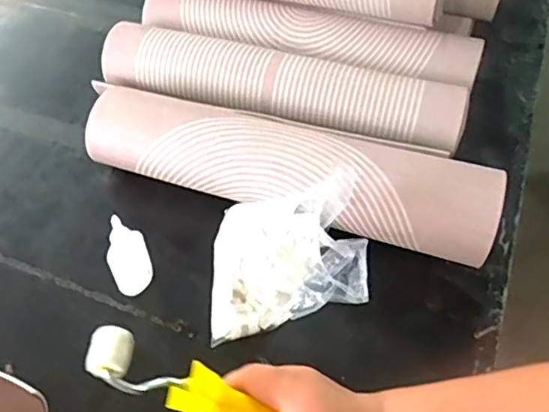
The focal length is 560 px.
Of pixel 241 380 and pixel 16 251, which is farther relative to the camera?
pixel 16 251

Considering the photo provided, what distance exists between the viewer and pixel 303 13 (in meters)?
0.801

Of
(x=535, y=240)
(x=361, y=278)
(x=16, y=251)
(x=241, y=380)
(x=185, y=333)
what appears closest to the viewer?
(x=241, y=380)

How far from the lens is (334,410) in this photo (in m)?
0.409

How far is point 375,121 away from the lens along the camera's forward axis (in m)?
0.700

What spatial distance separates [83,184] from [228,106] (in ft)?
0.713

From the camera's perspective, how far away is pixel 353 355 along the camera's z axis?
1.876 ft

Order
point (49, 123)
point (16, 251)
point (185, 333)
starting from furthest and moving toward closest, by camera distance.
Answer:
point (49, 123) > point (16, 251) > point (185, 333)

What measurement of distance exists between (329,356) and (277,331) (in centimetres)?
5.9

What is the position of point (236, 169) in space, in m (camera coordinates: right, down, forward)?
(-0.044, -0.043, 0.652)

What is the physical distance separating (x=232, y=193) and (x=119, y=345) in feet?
0.974

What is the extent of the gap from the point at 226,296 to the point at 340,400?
0.204 m

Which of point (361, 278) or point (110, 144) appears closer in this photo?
point (361, 278)

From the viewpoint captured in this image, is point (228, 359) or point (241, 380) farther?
point (228, 359)

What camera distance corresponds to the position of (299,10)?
0.802 meters

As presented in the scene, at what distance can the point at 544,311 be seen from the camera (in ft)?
5.842

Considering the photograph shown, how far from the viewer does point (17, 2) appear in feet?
3.404

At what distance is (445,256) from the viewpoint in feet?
2.035

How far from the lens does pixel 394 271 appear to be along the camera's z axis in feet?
2.052

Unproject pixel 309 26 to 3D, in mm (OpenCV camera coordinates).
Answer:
(49, -256, 802)

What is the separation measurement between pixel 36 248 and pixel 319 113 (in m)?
0.389

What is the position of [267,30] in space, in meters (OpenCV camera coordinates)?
(-0.011, -0.253, 0.807)

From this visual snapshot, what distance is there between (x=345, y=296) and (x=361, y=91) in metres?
0.285
